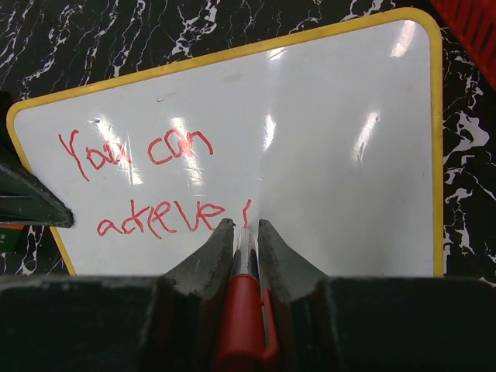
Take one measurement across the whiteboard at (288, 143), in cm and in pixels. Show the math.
Real size ~ 29.8 cm
Opposite edges: (16, 146), (441, 142)
Size in the image = sqrt((441 - 16)**2 + (146 - 142)**2) = 425 px
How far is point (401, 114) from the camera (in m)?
0.177
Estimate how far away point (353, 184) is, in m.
0.195
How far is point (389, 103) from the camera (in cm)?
17.7
